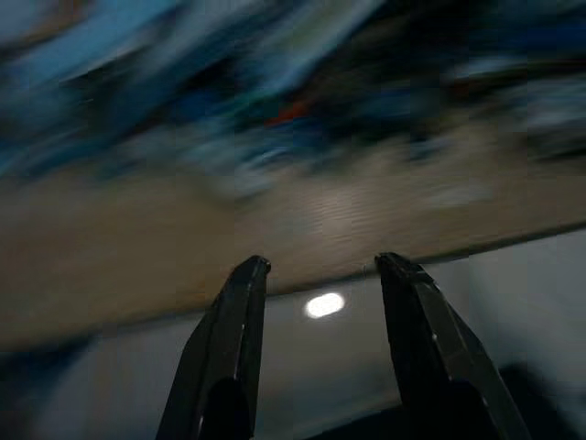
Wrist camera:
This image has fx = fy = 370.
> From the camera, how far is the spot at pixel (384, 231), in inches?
9.1 inches.
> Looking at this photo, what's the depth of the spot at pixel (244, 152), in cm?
28.0 centimetres.
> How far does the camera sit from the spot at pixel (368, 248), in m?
0.220 metres.
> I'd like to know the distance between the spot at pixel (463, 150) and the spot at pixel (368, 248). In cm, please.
12.8 centimetres.
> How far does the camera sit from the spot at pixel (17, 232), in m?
0.223 metres.
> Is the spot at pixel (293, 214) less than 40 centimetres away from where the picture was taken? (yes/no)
Yes.
